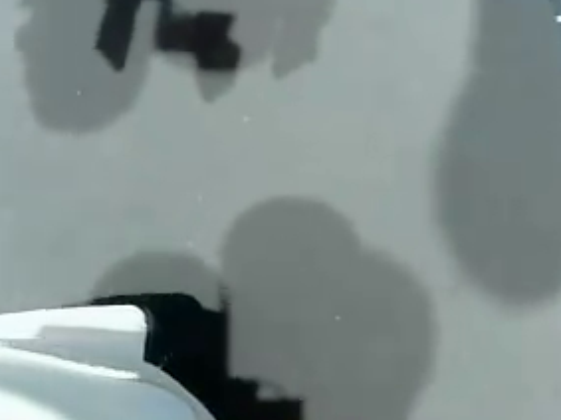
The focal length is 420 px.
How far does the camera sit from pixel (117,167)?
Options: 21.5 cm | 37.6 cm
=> 21.5 cm
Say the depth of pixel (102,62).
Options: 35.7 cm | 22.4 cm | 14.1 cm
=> 22.4 cm
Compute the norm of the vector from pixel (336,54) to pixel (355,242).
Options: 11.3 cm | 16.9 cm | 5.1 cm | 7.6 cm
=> 11.3 cm
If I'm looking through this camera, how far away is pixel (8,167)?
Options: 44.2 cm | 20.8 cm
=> 20.8 cm
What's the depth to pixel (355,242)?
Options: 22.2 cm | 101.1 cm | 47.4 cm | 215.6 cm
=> 22.2 cm
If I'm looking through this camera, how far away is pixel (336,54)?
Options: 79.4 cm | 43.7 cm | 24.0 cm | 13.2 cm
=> 24.0 cm
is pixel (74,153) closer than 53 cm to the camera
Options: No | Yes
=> Yes
